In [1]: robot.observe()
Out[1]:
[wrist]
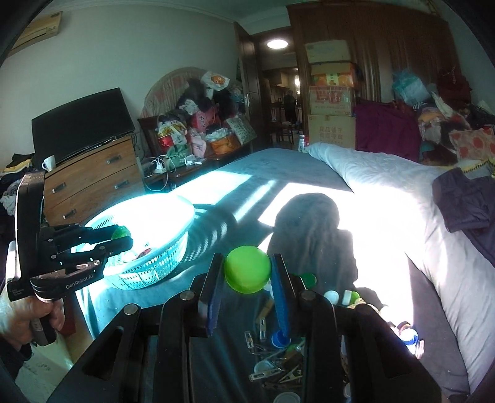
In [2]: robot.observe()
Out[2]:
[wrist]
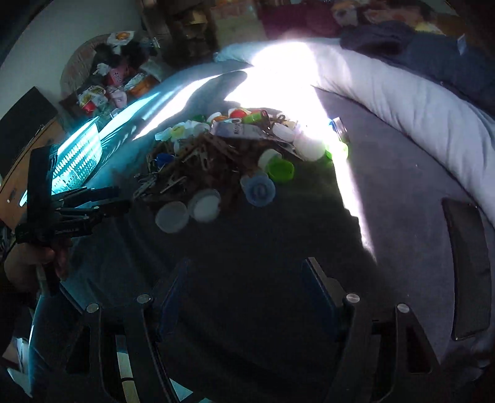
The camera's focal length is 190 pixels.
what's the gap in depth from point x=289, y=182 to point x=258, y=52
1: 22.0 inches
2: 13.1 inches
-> 2
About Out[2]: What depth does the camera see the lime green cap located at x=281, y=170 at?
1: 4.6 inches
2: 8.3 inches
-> 2
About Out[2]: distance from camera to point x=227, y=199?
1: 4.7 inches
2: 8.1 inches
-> 2
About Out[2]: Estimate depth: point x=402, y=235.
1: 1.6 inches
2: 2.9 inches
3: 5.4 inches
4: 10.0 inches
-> 3
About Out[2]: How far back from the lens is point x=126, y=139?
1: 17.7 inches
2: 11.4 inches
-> 1
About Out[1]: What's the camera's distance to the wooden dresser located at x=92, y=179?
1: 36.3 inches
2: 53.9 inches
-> 1
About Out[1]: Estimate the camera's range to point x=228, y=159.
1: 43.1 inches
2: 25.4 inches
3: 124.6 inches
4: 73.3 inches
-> 4
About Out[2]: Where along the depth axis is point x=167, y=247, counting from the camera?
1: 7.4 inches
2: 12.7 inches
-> 1
